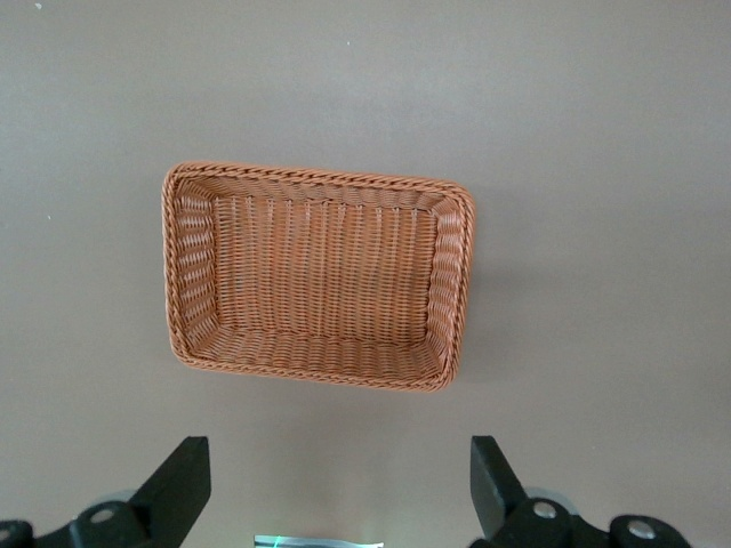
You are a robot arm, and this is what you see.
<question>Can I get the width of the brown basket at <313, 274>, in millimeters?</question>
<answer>It measures about 329 millimeters.</answer>
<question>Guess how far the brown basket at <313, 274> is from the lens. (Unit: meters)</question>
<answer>Roughly 0.554 meters from the viewpoint.</answer>
